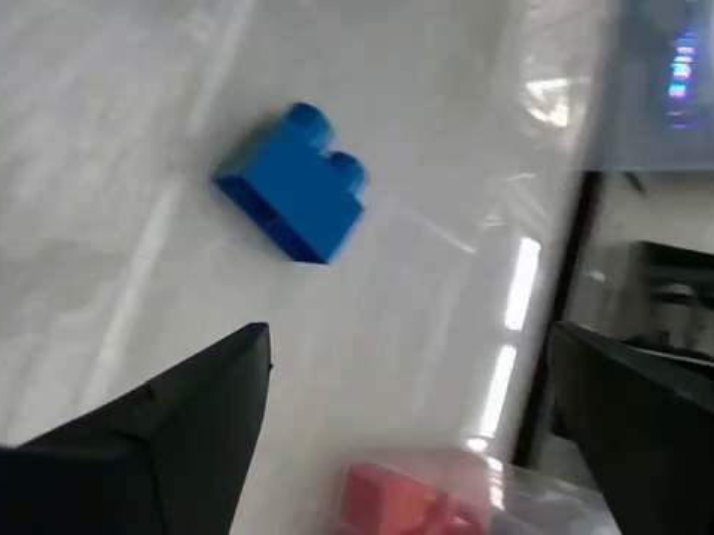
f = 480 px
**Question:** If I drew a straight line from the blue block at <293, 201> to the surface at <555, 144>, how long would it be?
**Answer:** 309 mm

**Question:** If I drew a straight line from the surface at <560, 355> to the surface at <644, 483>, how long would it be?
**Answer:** 30 mm

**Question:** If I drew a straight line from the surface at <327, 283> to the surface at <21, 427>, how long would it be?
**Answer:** 157 mm

